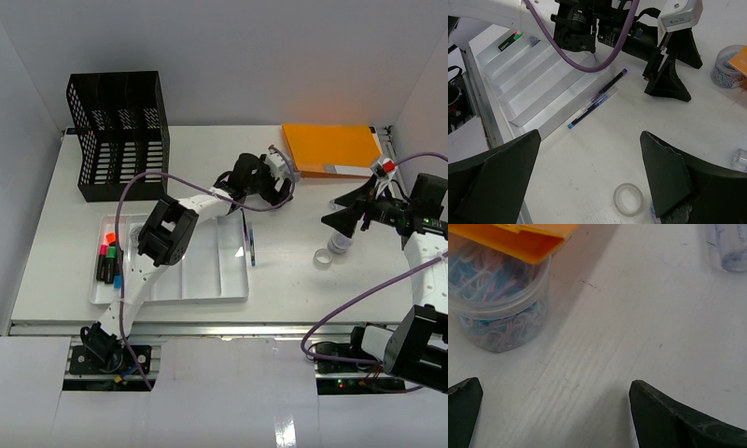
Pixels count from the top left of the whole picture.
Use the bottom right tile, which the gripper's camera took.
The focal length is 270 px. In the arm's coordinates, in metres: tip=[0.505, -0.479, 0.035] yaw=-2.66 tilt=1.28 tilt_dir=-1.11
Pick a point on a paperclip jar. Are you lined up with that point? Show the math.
Paperclip jar: pixel (489, 303)
Going straight down, the gripper lands at: (553, 390)
Error right in the picture ≈ -0.031 m
Error up in the picture ≈ 0.027 m
Picture right, in the arm's axes = (cos(yaw), sin(yaw)) = (cos(-2.66), sin(-2.66)) = (-0.886, -0.463)
Picture up, in the arm's axes = (-sin(yaw), cos(yaw)) = (0.463, -0.886)
Move = error right × picture right + error up × picture up = -0.031 × (-0.886, -0.463) + 0.027 × (0.463, -0.886) = (0.040, -0.010) m
Target = tip + move = (0.505, -0.479) + (0.040, -0.010) = (0.545, -0.489) m
Length of the move = √(0.040² + (-0.010)²) = 0.041 m
Lined up (within 0.02 m)? 0.041 ≥ 0.02, so no
